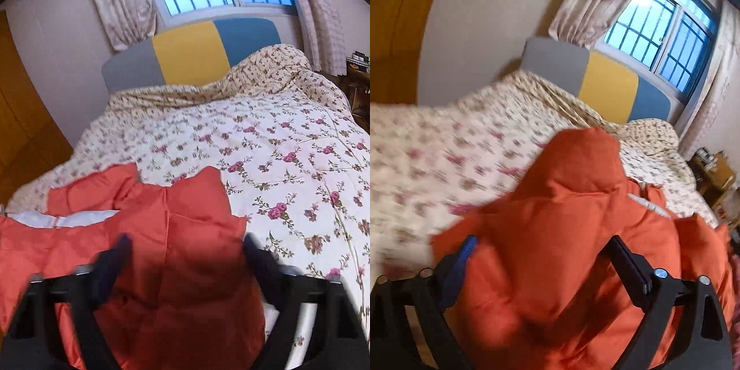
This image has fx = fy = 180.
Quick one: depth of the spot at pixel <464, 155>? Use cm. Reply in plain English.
The z-distance from the camera to the spot at pixel <464, 155> is 27.5 centimeters.
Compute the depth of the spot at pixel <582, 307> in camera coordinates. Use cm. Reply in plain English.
The distance between the lens and the spot at pixel <582, 307> is 8.9 centimeters.
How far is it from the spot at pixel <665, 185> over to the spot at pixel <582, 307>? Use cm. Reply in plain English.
The distance from the spot at pixel <665, 185> to the spot at pixel <582, 307> is 54.9 centimeters.
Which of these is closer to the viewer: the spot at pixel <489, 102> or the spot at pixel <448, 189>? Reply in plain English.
Between the spot at pixel <489, 102> and the spot at pixel <448, 189>, the lens is nearest to the spot at pixel <448, 189>.
